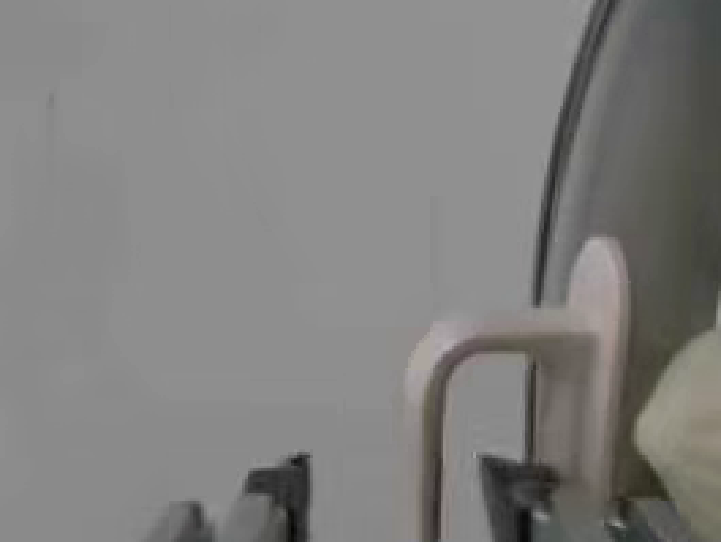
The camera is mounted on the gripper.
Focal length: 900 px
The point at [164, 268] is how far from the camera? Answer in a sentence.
It's about 522mm away.

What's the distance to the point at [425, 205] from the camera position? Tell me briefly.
521mm or so.

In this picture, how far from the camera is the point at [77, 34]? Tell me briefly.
Estimated at 507mm.

